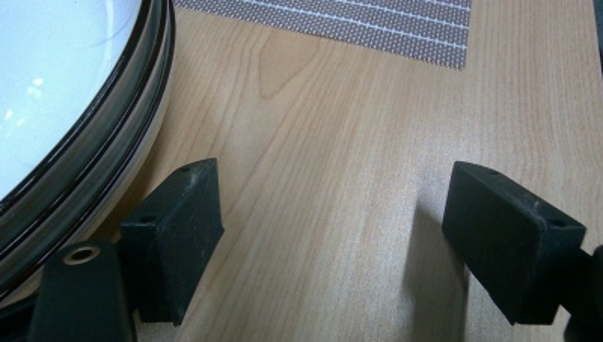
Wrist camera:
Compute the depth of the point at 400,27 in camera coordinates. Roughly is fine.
I'd estimate 14 cm.
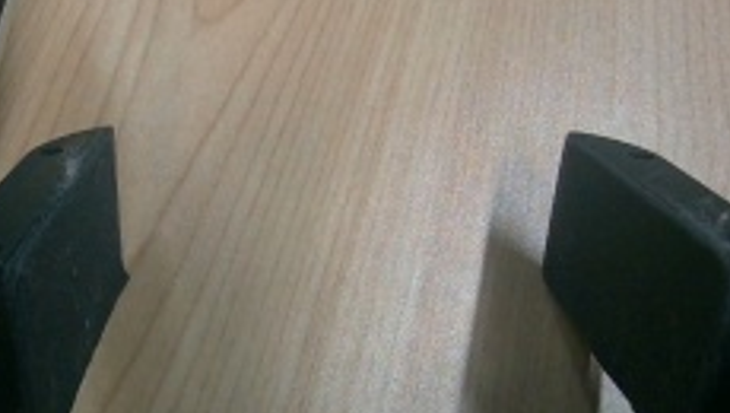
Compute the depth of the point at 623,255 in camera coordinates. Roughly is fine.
I'd estimate 8 cm.
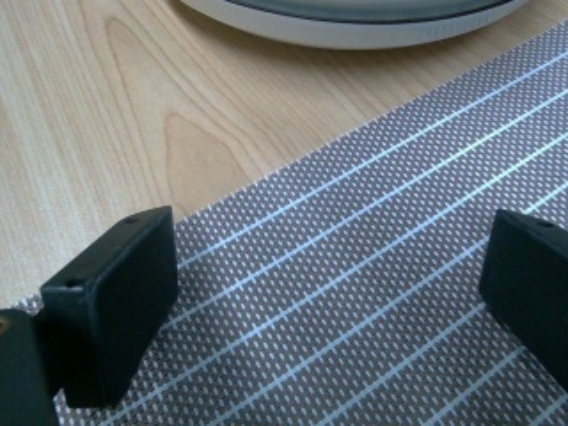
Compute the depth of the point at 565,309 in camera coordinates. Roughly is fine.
I'd estimate 7 cm.
